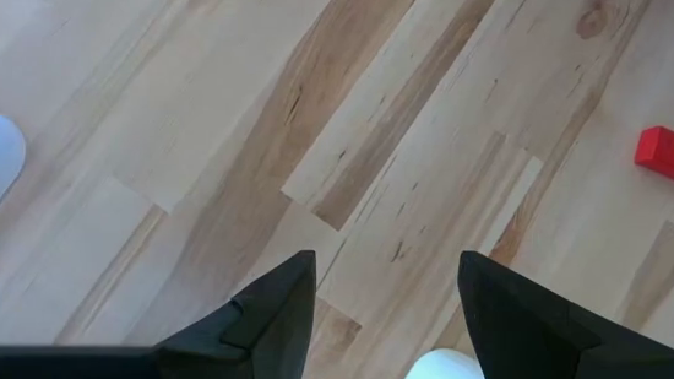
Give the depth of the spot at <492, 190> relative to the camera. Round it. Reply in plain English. Judging by eye, the spot at <492, 190> is 10 in from the camera.
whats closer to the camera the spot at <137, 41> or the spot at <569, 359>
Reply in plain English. Comparing the spot at <137, 41> and the spot at <569, 359>, the smaller distance from the camera belongs to the spot at <569, 359>.
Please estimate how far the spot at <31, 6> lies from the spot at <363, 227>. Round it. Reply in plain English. distance from the spot at <31, 6> to the spot at <363, 227> is roughly 9 in
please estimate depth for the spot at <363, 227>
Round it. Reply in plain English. From the lens, the spot at <363, 227> is about 10 in away.
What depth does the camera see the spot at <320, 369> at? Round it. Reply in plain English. The z-distance from the camera to the spot at <320, 369> is 9 in.
